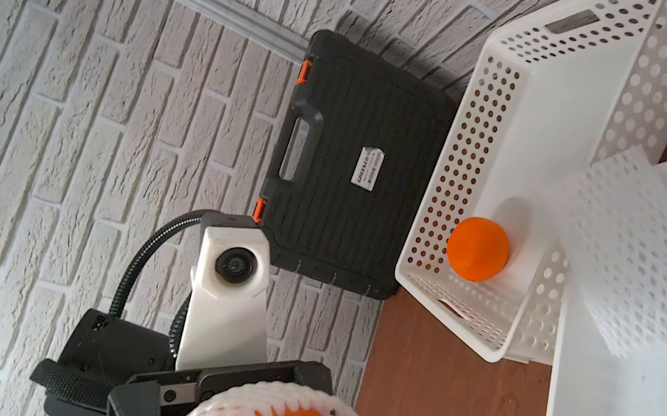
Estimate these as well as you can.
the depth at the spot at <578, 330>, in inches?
Approximately 11.6 inches.
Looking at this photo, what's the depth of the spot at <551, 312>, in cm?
Maybe 33.0 centimetres.
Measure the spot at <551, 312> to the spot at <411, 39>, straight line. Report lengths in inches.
~19.9 inches
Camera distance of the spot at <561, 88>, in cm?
Estimated at 48.0 centimetres.
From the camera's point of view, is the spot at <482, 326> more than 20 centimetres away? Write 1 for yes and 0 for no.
1
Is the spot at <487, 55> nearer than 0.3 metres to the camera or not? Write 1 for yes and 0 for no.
0
